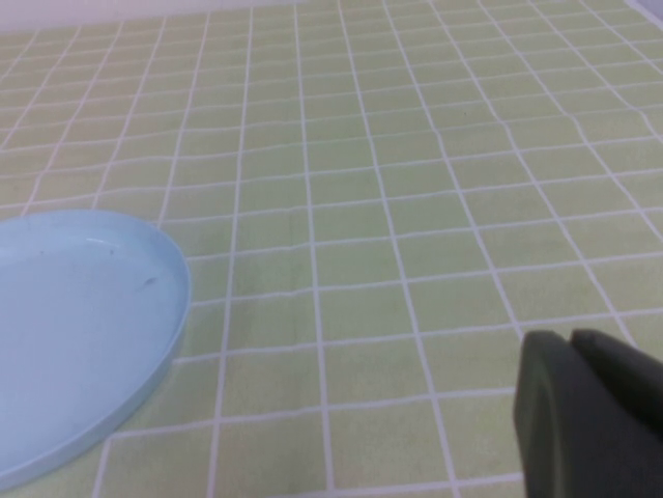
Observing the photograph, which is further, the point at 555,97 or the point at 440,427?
the point at 555,97

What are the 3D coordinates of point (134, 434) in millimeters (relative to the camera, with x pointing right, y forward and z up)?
(-90, 292, -79)

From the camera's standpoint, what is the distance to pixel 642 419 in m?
0.085

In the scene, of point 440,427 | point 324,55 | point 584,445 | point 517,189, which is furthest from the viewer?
point 324,55

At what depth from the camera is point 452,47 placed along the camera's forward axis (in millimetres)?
597

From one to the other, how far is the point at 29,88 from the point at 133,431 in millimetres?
442

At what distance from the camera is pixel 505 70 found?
1.807ft

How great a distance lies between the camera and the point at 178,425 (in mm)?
293

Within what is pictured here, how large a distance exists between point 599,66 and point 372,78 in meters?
0.192

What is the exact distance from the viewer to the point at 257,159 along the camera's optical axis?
0.470 metres

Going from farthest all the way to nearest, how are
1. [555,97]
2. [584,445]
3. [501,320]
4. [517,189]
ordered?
[555,97] > [517,189] > [501,320] > [584,445]

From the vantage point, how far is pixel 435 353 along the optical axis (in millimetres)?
314

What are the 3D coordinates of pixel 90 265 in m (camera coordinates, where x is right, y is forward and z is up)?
(-0.145, 0.384, -0.002)

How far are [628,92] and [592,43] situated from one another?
10.1 cm

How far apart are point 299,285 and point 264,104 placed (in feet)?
0.778

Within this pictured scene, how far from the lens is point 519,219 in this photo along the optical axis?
0.390 meters

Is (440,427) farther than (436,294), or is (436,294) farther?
(436,294)

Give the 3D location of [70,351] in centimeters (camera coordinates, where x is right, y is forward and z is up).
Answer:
(-13.5, 33.2, -4.6)

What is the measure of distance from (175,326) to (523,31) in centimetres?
46.2

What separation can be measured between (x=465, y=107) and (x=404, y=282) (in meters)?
0.214

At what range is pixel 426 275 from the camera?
1.175 feet

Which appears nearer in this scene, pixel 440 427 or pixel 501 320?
pixel 440 427

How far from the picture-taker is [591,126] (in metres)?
0.466
